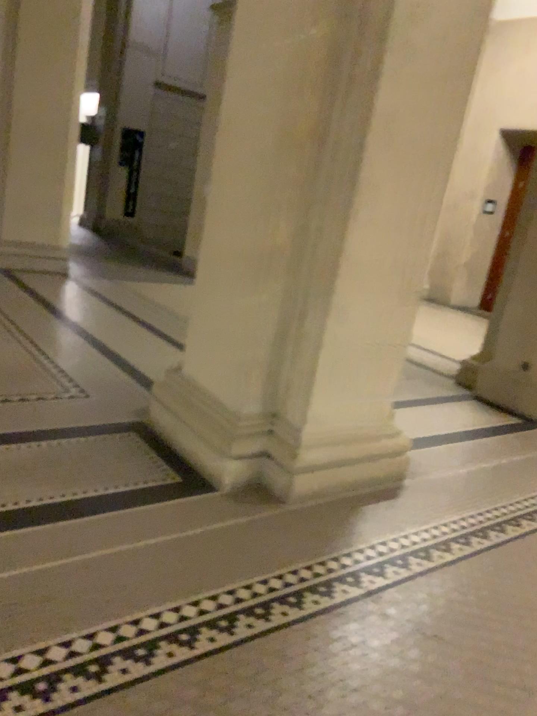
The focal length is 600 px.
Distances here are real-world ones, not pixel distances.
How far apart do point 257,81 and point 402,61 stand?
21.4 inches

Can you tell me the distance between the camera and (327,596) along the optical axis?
6.10 feet

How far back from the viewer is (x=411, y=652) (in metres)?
1.69

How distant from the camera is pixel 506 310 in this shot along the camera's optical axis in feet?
14.2

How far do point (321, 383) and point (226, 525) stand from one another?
0.69 metres

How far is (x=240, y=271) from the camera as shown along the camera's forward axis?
242 cm

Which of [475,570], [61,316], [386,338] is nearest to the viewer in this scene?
[475,570]

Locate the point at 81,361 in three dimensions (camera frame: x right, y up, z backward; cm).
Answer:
(-113, -6, -365)

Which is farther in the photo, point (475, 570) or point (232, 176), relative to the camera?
point (232, 176)

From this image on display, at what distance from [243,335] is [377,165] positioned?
838mm

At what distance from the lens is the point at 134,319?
16.0 feet

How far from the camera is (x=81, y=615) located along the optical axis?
1589 millimetres

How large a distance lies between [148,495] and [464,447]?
1928mm

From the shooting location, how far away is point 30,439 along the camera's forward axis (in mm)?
2488

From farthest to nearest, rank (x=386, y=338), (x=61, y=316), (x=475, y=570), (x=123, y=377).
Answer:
(x=61, y=316), (x=123, y=377), (x=386, y=338), (x=475, y=570)

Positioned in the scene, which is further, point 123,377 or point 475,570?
point 123,377

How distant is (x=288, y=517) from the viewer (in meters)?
2.28

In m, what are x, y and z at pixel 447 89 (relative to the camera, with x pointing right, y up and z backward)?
(0.71, 1.02, -2.36)

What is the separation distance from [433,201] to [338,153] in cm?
54

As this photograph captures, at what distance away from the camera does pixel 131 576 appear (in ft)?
5.82

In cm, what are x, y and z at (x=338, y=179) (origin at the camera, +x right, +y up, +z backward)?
(26, 64, -224)

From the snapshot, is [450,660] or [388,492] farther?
[388,492]

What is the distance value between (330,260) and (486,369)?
2552mm
